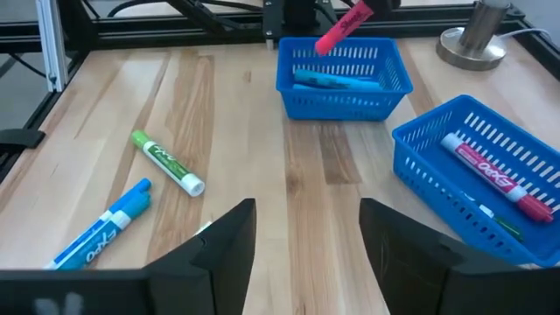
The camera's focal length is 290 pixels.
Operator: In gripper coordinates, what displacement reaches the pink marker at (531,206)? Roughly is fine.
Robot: Right: 0.23 m / down: 0.08 m / forward: 0.14 m
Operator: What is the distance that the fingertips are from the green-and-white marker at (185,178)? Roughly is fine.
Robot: 0.21 m
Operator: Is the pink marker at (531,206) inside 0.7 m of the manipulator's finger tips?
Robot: Yep
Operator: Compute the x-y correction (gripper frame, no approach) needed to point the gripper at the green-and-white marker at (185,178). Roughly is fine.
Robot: Left: 0.11 m / down: 0.07 m
